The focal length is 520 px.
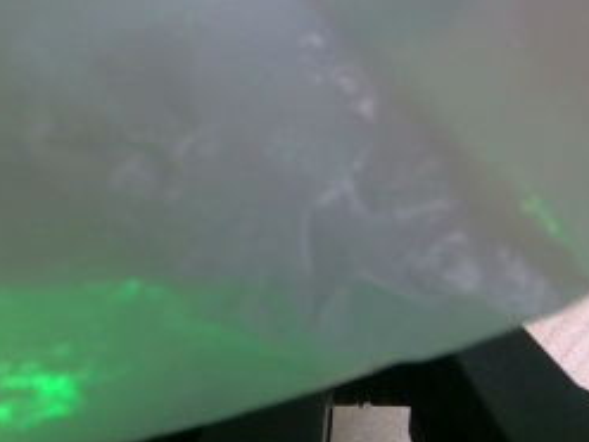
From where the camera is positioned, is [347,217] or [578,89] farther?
[578,89]

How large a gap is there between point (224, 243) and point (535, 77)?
0.118m

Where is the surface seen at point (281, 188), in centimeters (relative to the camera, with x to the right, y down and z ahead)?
(-0.3, -0.7, 11.1)

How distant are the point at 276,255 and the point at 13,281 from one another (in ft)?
0.152

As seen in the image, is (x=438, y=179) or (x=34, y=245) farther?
(x=438, y=179)

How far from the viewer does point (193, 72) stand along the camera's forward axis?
14.0 cm

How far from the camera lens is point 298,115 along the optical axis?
13.4 centimetres

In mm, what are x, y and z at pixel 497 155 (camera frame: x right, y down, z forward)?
(53, -17, 132)

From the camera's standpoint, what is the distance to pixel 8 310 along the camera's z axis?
88 millimetres

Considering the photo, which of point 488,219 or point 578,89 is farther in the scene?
point 578,89

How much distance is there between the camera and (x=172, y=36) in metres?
0.146

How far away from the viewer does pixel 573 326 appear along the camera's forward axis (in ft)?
0.363

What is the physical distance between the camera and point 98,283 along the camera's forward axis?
0.299ft

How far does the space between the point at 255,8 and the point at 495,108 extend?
3.10 inches

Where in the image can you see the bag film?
(279, 153)

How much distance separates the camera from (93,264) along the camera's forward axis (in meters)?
0.095

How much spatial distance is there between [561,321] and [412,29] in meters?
0.102

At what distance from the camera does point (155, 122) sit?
0.127 m
